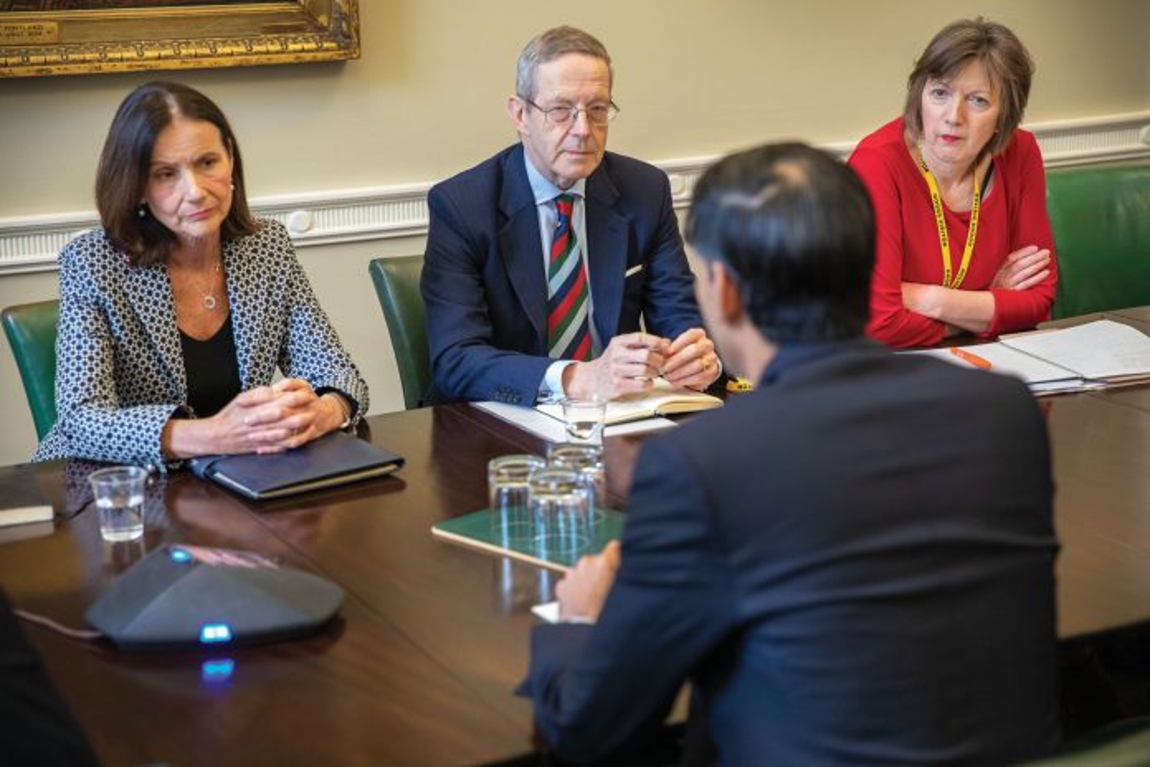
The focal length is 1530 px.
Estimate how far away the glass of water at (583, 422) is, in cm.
270.9
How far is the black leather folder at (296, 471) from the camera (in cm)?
255.7
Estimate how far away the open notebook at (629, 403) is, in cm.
290.6
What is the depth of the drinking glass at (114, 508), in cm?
229.3
